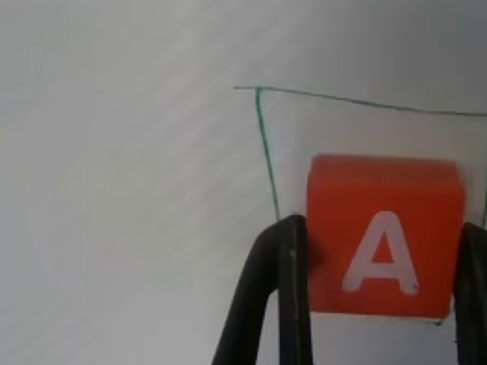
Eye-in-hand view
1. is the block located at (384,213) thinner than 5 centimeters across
Yes.
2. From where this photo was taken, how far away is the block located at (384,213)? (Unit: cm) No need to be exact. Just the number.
11
